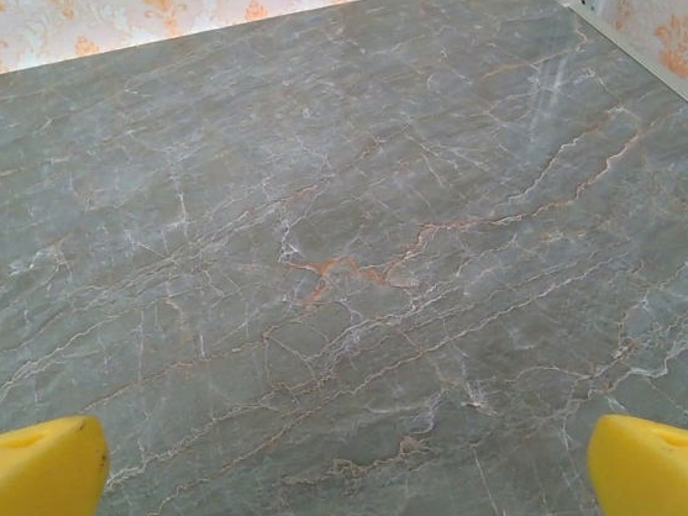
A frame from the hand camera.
**Question:** What is the distance between the camera and the spot at x=625, y=61? I need it in centimetres. Roughly is fine.
**Answer:** It's 29 cm away.

**Question:** Is it the case that the spot at x=224, y=236 is closer to the camera than the spot at x=488, y=59? (yes/no)
**Answer:** yes

**Question:** What's the as-the-crow-flies distance from the spot at x=232, y=331 to the spot at x=625, y=61? I need it in centimetres. Roughly is fine.
**Answer:** Best guess: 28 cm.

**Question:** Is the separation between the spot at x=515, y=379 and the camera under 30 cm? (yes/no)
**Answer:** yes

**Question:** Report the depth value at the spot at x=232, y=331. I need it in centimetres. Roughly is fine.
**Answer:** Maybe 19 cm.

